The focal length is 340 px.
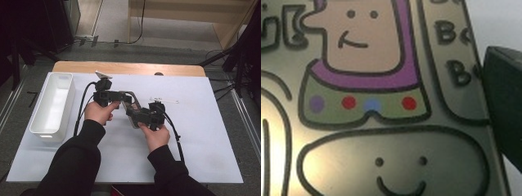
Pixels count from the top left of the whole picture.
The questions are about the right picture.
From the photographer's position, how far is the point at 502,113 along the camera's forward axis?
92mm

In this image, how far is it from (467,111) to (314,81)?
38 millimetres

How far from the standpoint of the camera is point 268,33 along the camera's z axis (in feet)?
0.282

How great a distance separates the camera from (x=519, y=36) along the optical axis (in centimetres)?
17.3

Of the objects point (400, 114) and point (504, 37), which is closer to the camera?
point (400, 114)

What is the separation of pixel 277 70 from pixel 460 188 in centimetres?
5.1

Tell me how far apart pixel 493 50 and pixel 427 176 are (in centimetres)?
3.9

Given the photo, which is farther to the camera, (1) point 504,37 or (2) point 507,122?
(1) point 504,37

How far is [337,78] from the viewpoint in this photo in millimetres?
84

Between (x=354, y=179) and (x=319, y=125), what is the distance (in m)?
0.015

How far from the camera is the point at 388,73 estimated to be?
0.286 feet

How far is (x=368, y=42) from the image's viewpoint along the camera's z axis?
9.0 cm

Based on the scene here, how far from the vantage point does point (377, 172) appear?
0.253 ft

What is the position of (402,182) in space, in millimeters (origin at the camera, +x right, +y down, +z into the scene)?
(2, 18, 77)

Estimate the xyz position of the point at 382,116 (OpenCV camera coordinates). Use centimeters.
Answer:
(-0.3, 0.4, 8.2)

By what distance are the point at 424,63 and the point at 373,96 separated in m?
0.016

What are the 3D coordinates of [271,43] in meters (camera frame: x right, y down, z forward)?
(-0.032, -0.014, 0.085)

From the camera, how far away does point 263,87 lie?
80mm

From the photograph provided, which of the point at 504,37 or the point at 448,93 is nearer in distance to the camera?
the point at 448,93

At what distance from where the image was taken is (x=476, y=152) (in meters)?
0.083

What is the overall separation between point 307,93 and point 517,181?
3.78 inches
